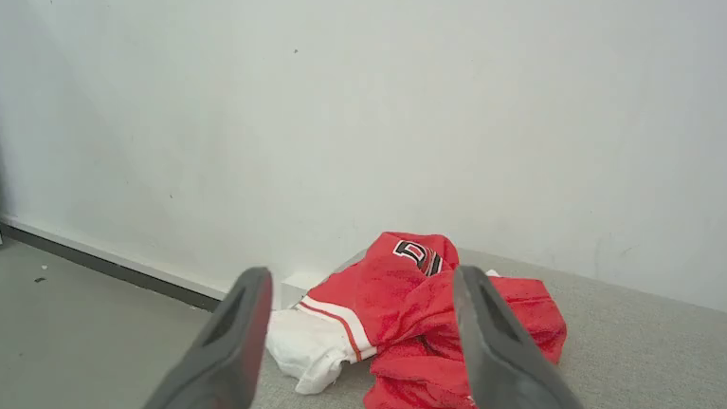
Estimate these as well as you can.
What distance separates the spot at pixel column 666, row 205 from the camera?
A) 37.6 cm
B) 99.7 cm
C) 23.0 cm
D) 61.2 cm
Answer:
D) 61.2 cm
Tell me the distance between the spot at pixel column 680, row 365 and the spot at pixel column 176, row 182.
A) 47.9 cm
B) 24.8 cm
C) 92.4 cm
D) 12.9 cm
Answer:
C) 92.4 cm
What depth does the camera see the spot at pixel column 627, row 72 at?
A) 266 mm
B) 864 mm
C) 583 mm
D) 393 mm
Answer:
C) 583 mm
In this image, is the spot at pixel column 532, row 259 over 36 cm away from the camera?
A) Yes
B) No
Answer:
A) Yes
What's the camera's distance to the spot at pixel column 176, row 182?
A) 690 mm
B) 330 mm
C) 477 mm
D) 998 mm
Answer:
D) 998 mm
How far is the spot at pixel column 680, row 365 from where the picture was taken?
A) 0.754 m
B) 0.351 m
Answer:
B) 0.351 m
